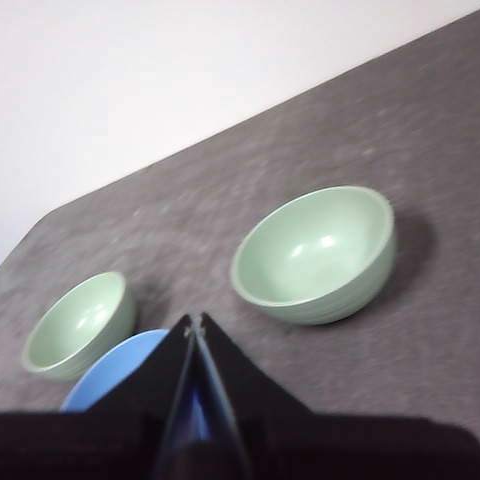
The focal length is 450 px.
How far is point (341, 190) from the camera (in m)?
0.384
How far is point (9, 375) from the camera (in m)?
0.608
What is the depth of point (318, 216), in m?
0.410
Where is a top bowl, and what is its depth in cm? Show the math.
Position in the image: (315, 260)
Endpoints: (235, 255), (393, 255)
Size in pixels = 393 - 235 = 158 px
Physical size ≈ 13.6 cm
Depth = focal length × physical size / size in pixels = 450 × 13.6 / 158 = 38.7 cm
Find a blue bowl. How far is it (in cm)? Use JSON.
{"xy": [122, 360], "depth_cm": 40.7}
